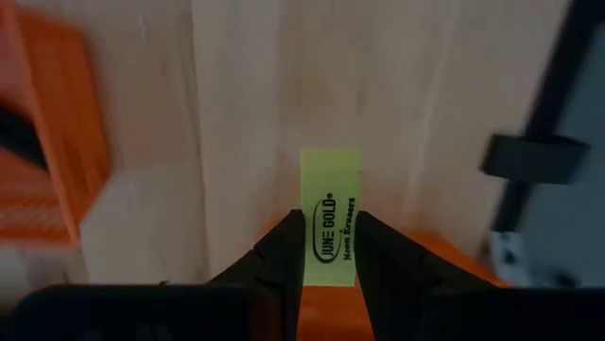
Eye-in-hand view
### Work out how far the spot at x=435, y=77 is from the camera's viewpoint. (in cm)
18

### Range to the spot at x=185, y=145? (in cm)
19

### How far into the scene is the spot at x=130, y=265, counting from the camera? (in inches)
9

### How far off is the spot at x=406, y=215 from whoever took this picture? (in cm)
21

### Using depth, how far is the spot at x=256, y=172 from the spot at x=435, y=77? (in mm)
122

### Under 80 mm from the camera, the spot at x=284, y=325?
Yes

